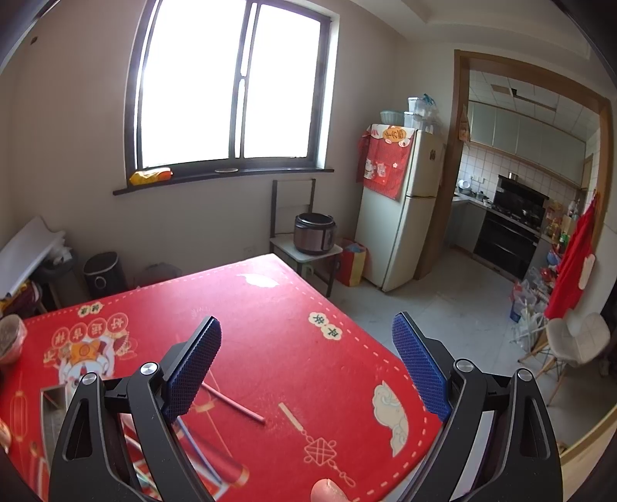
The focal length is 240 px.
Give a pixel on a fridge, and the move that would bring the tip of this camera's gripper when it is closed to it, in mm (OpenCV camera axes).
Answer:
(401, 208), offset (720, -393, 1521)

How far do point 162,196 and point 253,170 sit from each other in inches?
23.59

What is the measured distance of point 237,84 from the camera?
119.6cm

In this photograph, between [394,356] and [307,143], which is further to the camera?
[307,143]

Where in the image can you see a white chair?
(579, 340)

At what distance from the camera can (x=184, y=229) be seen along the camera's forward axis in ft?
4.322

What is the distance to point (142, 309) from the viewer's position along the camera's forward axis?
55.5cm

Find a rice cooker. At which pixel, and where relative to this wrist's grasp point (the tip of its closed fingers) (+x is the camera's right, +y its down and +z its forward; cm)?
(314,233), offset (6.3, -17.7, 133.6)

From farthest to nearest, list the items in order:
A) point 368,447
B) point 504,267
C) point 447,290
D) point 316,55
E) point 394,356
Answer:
point 504,267 → point 447,290 → point 316,55 → point 394,356 → point 368,447

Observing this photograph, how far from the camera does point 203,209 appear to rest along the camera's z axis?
4.408 ft

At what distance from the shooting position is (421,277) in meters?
2.211

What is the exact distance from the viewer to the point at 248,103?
131.3cm

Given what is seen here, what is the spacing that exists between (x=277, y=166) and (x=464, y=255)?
9.286ft

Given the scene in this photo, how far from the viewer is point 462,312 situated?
5.748ft

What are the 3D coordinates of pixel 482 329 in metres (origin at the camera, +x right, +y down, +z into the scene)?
(1.518, 0.619, 1.548)

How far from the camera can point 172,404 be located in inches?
2.46

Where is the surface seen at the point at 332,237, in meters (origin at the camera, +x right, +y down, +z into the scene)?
(0.186, -0.126, 1.545)

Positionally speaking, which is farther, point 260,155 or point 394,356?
point 260,155

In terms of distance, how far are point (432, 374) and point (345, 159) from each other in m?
1.981

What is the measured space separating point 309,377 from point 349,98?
1.927m

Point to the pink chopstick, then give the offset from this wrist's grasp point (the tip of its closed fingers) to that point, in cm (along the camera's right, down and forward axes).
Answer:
[235, 404], offset (-13.0, 24.0, 24.3)
